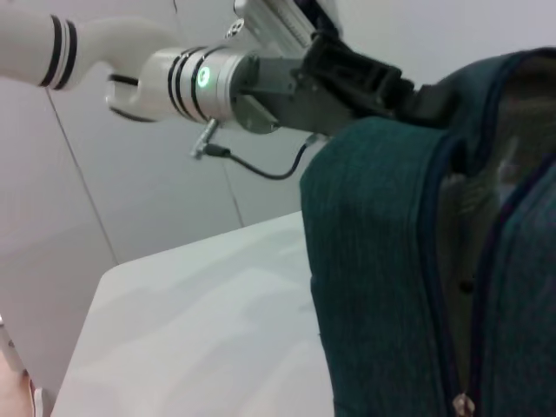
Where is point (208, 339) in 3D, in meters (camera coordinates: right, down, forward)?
(-0.063, 0.108, 0.442)

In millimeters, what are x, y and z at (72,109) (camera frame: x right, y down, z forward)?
(-531, -253, 1335)

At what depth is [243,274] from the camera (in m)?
0.551

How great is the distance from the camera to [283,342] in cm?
40.9

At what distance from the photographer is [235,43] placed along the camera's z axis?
372 mm

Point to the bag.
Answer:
[373,261]

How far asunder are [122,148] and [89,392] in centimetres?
106.1

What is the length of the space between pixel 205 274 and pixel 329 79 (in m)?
0.344

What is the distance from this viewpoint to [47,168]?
139.4cm

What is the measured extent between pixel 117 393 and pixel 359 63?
0.297 meters

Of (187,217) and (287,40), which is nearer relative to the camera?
(287,40)

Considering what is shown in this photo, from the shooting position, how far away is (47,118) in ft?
4.401

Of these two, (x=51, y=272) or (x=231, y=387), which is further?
(x=51, y=272)

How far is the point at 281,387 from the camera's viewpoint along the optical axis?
0.357m

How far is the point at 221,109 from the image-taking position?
0.354 metres

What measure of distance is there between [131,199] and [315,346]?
1154 millimetres

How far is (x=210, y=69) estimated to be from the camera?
35.7 cm

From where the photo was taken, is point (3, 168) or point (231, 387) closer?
point (231, 387)
